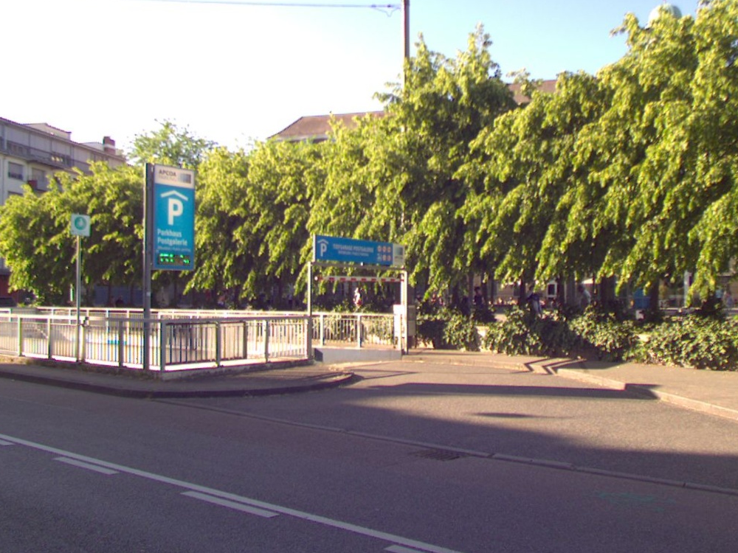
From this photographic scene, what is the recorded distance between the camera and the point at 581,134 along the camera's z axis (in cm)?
1590

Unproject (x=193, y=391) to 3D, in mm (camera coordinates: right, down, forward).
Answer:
(-2885, 1829, 11955)

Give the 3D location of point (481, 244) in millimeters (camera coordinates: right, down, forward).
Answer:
(2873, -806, 19042)

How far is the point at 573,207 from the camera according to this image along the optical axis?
16.9 meters

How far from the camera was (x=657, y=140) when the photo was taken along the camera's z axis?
15102 millimetres

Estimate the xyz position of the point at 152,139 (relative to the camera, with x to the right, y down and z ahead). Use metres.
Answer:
(-16.81, -10.35, 56.53)

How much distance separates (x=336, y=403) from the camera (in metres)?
11.3

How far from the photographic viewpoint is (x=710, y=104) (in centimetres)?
1392

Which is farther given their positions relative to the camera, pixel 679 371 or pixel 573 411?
pixel 679 371

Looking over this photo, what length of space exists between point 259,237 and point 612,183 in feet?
49.6

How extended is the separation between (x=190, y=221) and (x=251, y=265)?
14.1m

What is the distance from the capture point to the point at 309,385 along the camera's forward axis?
12665 mm

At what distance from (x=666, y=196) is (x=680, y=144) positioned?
1078mm

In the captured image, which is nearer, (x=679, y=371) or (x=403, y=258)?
(x=679, y=371)

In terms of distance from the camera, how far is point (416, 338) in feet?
70.6

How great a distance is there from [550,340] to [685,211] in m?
4.37

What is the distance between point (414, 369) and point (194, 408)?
7.15 meters

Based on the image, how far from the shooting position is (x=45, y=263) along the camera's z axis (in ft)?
112

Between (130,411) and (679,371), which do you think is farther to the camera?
(679,371)

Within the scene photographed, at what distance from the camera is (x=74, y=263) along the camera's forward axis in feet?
110

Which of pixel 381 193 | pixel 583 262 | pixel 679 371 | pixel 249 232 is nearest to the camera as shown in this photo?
pixel 679 371

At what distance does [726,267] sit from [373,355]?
901 cm

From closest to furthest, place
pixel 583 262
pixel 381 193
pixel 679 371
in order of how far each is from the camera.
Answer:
pixel 679 371 < pixel 583 262 < pixel 381 193
